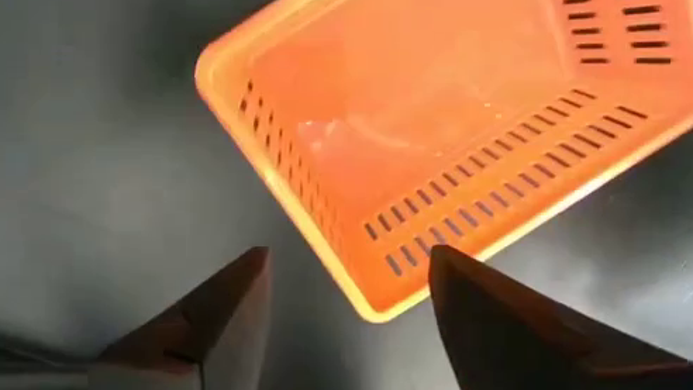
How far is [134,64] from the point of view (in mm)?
181

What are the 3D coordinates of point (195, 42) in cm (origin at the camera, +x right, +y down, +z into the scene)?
(-6.2, -6.2, 18.4)

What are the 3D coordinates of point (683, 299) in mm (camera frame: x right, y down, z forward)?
(215, 66, 306)

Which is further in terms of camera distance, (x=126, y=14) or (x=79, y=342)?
(x=79, y=342)

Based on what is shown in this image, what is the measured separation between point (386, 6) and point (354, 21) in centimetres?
1.5

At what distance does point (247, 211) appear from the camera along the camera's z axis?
215 mm

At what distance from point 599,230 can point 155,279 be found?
24.0 centimetres

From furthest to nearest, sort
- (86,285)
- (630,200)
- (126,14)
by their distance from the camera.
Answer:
1. (630,200)
2. (86,285)
3. (126,14)

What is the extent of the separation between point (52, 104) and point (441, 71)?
0.167 meters

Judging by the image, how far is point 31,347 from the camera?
213 mm

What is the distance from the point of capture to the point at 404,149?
223 mm

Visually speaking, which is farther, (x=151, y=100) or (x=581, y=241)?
(x=581, y=241)

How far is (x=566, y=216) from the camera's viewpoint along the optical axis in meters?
0.260

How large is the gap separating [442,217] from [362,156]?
0.046m

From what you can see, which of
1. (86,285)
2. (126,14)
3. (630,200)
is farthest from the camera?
(630,200)

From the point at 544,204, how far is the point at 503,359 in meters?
0.123

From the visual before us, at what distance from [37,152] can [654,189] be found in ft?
1.025

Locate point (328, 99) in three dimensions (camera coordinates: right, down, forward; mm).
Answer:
(-8, -43, 206)

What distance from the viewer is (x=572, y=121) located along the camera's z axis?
0.696 ft

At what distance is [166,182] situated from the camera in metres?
0.201

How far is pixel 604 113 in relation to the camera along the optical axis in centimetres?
20.4

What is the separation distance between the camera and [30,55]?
0.170 metres
